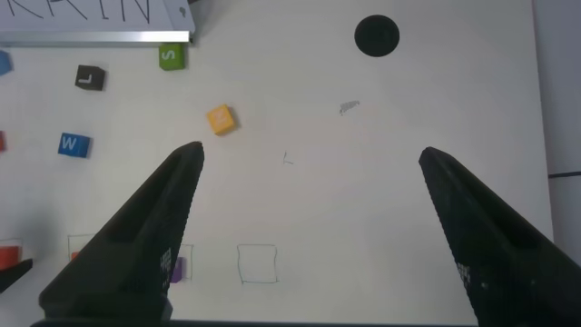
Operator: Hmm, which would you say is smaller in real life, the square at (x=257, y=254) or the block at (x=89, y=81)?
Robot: the block
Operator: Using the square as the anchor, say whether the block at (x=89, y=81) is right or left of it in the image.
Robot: left
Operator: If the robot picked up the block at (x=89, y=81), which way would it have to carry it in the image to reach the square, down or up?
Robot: down
